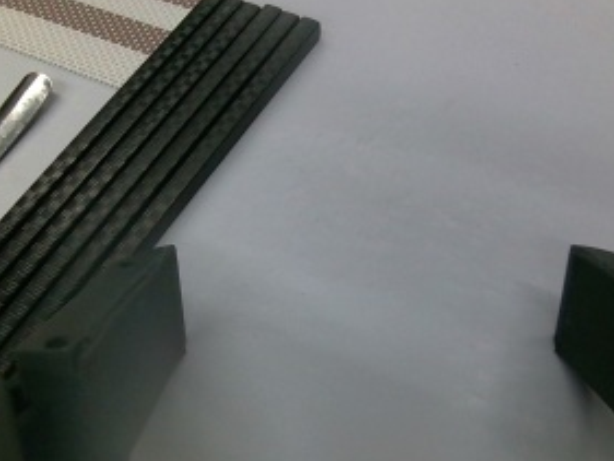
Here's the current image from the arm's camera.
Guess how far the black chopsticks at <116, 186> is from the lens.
approx. 115 millimeters
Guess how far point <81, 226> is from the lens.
approx. 111 millimeters
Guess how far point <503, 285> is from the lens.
approx. 104 millimeters
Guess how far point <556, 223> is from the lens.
approx. 111 millimeters
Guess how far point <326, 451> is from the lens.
approx. 89 millimeters
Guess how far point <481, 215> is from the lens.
approx. 113 millimeters
